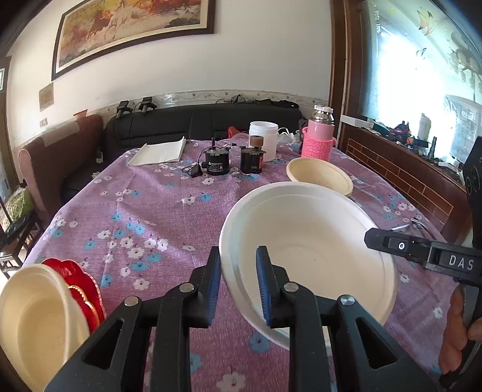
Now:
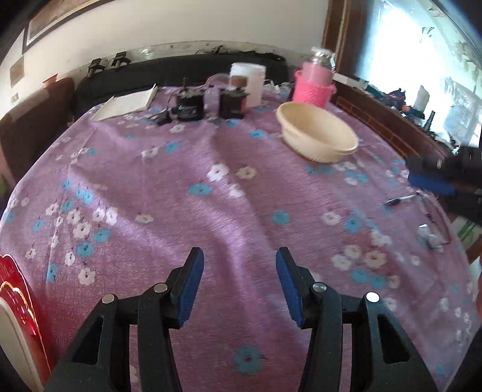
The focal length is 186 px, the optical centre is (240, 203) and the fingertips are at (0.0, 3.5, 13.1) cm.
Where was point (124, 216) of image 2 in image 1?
[173, 246]
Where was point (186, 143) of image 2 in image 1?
[217, 194]
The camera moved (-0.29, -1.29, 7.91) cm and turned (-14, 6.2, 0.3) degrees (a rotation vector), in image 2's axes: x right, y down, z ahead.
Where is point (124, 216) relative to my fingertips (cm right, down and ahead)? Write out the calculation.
Same point in image 1: (173, 246)
Lens distortion: too large to triangulate
Depth by eye ≈ 16.2 cm
Right of the camera ≈ -11.7 cm
Down from the camera ≈ 1.4 cm
From the fingertips = (right, down, depth) − fingertips = (-11.7, 1.4, 16.2) − (0.0, 3.5, 13.1) = (-11.7, -2.1, 3.1) cm
If I closed now, would that point be between the fingertips? no
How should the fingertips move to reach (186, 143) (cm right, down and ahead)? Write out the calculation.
Same point in image 1: (217, 194)
Lens distortion: small
Without the rotation = (217, 194) rotated by (14, -6.2, -0.3) degrees = (194, 146)
Parallax in x = 194 − 186 = 8 px, too small to triangulate
Depth by eye ≈ 24.9 cm
Right of the camera ≈ -7.6 cm
Down from the camera ≈ -8.6 cm
From the fingertips = (right, down, depth) − fingertips = (-7.6, -8.6, 24.9) − (0.0, 3.5, 13.1) = (-7.6, -12.1, 11.8) cm
If I closed now, would that point be between the fingertips? no
